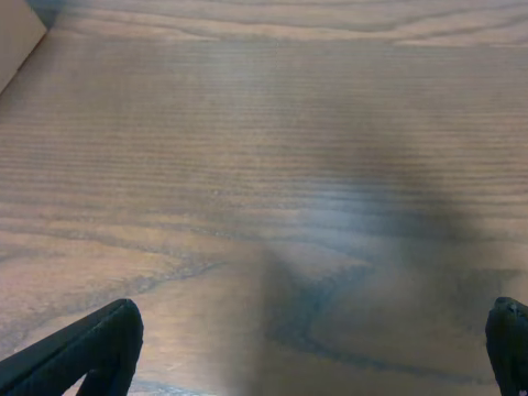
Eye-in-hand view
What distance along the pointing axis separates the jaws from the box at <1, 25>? 209 mm forward.
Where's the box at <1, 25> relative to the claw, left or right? Left, as far as I can tell.
